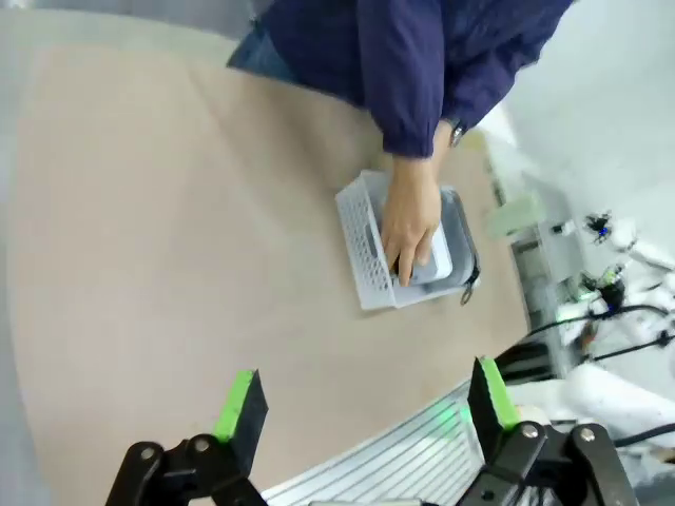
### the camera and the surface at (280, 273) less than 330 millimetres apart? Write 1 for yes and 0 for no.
0

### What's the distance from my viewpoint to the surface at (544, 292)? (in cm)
191.8 centimetres

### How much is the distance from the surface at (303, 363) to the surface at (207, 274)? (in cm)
17.0 centimetres

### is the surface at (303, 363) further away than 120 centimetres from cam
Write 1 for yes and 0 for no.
0

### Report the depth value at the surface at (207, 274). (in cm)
43.2 centimetres

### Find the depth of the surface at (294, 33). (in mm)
614 millimetres

